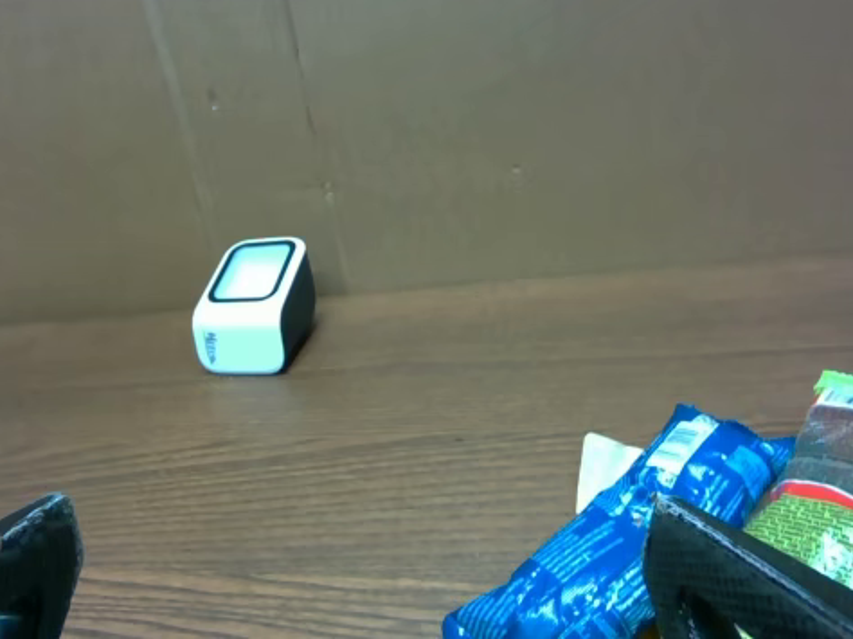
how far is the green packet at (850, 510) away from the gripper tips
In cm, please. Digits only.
23

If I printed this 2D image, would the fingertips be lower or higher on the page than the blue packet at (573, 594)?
higher

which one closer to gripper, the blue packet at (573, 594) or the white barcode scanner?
blue packet

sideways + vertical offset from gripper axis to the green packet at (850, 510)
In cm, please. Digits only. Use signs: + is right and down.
(18, 9)

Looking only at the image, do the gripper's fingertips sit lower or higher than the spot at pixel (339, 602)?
higher

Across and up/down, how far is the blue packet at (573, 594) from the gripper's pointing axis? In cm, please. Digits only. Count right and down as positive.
(9, 14)

